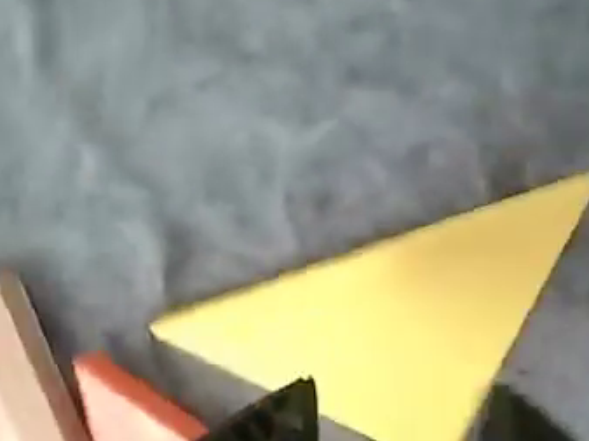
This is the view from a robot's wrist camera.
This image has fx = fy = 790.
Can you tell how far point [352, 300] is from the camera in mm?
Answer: 164
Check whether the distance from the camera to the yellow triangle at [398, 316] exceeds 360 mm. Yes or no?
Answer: no
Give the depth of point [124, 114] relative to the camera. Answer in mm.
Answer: 169
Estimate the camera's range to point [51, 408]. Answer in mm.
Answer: 169
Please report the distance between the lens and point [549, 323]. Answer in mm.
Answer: 161
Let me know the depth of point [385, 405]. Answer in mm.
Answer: 165
